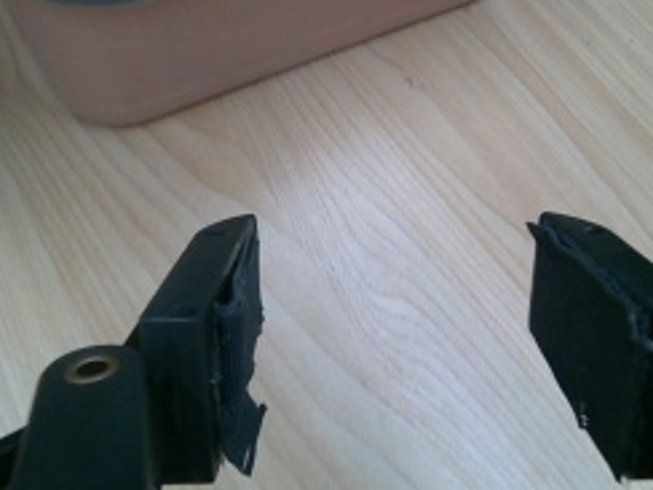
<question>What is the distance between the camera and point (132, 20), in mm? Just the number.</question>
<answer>187</answer>
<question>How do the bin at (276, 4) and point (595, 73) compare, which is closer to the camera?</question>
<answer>bin at (276, 4)</answer>
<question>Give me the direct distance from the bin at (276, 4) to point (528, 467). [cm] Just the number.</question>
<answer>19.8</answer>
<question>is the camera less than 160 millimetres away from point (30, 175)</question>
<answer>no</answer>
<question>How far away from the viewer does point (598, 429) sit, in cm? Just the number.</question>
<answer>7.9</answer>
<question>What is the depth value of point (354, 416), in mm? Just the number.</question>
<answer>211</answer>
